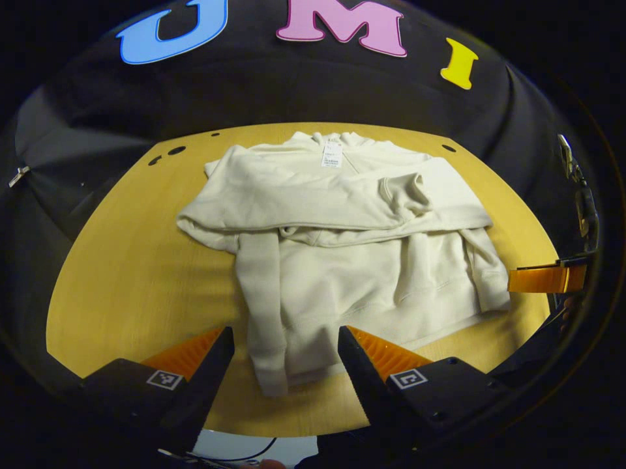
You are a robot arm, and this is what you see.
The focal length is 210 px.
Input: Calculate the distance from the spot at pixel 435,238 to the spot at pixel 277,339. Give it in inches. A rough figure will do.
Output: 9 inches
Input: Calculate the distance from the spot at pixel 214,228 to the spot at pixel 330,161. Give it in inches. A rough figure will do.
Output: 10 inches
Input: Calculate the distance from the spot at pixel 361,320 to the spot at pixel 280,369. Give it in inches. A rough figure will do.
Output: 3 inches
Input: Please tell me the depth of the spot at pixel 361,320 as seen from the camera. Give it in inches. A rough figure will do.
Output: 7 inches
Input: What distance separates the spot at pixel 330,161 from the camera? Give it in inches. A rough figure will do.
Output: 15 inches
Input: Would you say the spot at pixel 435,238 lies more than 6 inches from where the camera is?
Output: yes
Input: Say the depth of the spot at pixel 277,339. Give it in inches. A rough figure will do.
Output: 6 inches
